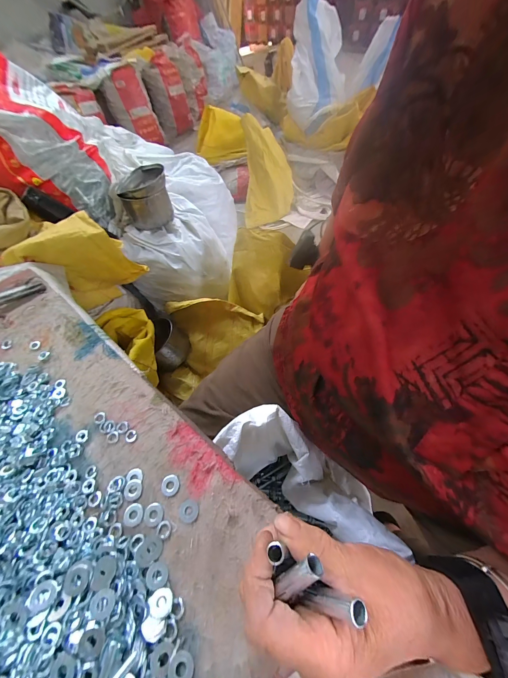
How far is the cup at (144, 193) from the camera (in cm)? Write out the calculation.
Opposite edges: (137, 167), (151, 231)
True size ≈ 19.2 cm
Apparent size = √((151 - 137)² + (231 - 167)²) = 66 px
Focal length ≈ 270 px
Distance = focal length · true size / apparent size = 270 · 19.2 / 66 = 78.5 cm
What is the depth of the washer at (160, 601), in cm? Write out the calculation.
Opposite edges: (160, 588), (160, 619)
True size ≈ 2.6 cm
Apparent size = 619 - 588 = 31 px
Distance = focal length · true size / apparent size = 270 · 2.6 / 31 = 22.6 cm
